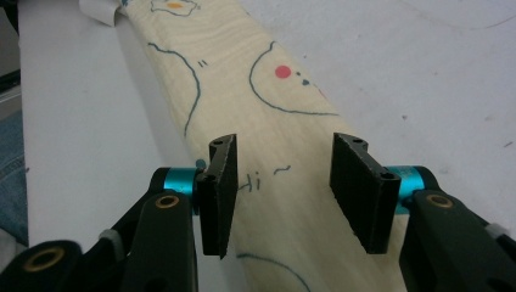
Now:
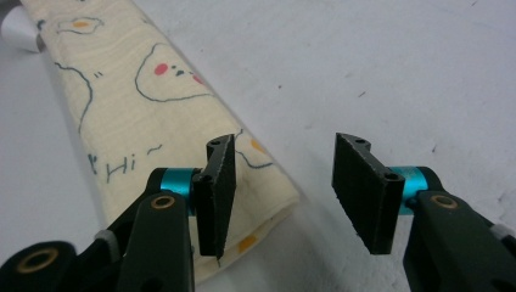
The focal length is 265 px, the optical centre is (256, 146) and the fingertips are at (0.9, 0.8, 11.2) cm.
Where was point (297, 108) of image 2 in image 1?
[428, 147]
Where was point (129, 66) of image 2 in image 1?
[239, 59]
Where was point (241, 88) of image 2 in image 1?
[358, 110]
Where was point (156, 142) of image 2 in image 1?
[283, 163]
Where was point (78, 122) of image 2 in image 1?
[185, 118]
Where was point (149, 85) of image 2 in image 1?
[268, 88]
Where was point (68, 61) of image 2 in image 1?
[169, 43]
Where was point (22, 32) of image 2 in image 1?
[102, 4]
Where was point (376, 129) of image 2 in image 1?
out of view
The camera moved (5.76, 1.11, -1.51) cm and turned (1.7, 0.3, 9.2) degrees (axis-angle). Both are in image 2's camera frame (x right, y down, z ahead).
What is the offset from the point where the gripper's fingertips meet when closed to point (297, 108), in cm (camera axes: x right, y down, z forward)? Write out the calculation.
In image 1: (428, 147)
Lens distortion: small
Corrected for the turn = (428, 147) rotated by (-1.7, -0.3, -9.2) degrees = (424, 128)
Disparity in x = 424 - 297 = 127 px
Pixels from centre = 424 - 256 = 168 px
Depth = (focal length · move right - pixels from centre · move ahead) / disparity = (265 · 5.76 - 168 · (-1.51)) / 127 = (1526.4 - (-253.68)) / 127 = 1780.08 / 127 = 14.0 cm
Right of the camera = (x - centre x) · depth / focal length = (297 - 256) · 14.0 / 265 = 2.2 cm
Down from the camera = (y - centre y) · depth / focal length = (108 - 146) · 14.0 / 265 = -2.0 cm
Offset = (right, down, depth) - fingertips = (2.2, -2.0, 14.0) - (0.9, 0.8, 11.2) = (1.3, -2.8, 2.8) cm
Between the fingers? no
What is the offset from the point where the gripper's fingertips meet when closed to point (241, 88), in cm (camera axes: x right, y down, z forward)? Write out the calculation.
In image 1: (358, 110)
Lens distortion: small
Corrected for the turn = (358, 110) rotated by (-1.7, -0.3, -9.2) degrees = (350, 102)
Disparity in x = 350 - 241 = 109 px
Pixels from centre = 350 - 256 = 94 px
Depth = (focal length · move right - pixels from centre · move ahead) / disparity = (265 · 5.76 - 94 · (-1.51)) / 109 = (1526.4 - (-141.94)) / 109 = 1668.34 / 109 = 15.3 cm
Right of the camera = (x - centre x) · depth / focal length = (241 - 256) · 15.3 / 265 = -0.9 cm
Down from the camera = (y - centre y) · depth / focal length = (88 - 146) · 15.3 / 265 = -3.3 cm
Offset = (right, down, depth) - fingertips = (-0.9, -3.3, 15.3) - (0.9, 0.8, 11.2) = (-1.8, -4.1, 4.1) cm
Between the fingers? no
